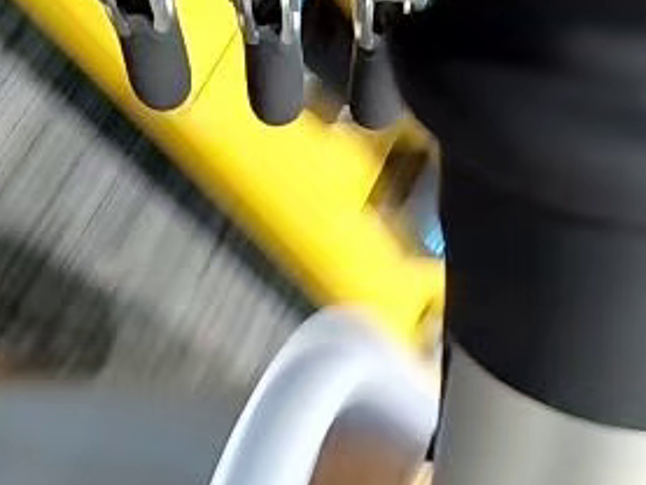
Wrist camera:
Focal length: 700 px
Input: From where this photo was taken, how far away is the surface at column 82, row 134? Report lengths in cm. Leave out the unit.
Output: 68
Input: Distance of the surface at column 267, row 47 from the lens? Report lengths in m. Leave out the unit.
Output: 0.16
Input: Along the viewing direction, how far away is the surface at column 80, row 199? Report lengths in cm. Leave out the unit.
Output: 67
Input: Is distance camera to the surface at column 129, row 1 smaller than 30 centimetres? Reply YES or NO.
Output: YES.
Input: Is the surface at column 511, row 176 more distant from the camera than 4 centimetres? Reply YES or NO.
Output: YES.
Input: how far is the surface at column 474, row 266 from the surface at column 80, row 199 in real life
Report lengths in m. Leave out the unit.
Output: 0.65
